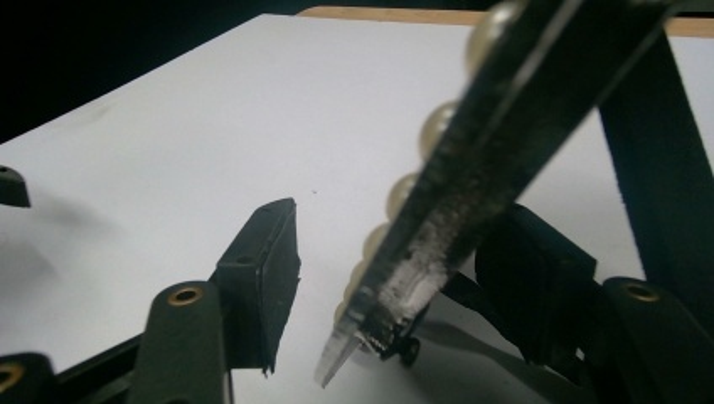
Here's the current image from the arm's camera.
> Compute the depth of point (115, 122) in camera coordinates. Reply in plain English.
About 12.8 in.
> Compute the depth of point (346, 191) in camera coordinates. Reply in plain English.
About 8.3 in.
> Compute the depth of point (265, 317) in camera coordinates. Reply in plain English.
About 2.8 in.
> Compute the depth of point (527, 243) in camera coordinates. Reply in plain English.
About 3.0 in.
